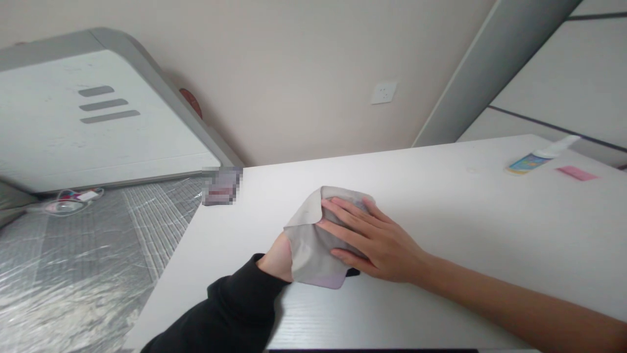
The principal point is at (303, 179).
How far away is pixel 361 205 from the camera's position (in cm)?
22.8

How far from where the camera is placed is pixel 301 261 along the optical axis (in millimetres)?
185

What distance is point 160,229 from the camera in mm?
570

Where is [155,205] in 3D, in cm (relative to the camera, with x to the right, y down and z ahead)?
(-63.9, 15.2, 67.3)

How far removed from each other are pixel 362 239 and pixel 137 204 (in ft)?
3.154

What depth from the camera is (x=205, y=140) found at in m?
0.618

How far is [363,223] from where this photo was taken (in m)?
0.195

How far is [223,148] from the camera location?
686 mm

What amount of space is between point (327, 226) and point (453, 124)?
86.6cm

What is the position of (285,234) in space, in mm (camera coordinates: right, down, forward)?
(-22, 93, 196)

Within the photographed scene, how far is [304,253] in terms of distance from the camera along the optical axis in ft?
0.621

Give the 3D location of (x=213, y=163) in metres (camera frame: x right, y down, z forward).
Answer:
(-0.412, -0.091, 0.708)

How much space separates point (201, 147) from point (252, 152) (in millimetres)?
201

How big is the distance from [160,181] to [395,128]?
1.208m

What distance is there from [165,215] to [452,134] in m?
1.289

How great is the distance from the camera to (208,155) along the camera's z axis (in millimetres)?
671

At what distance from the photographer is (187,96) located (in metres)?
0.579
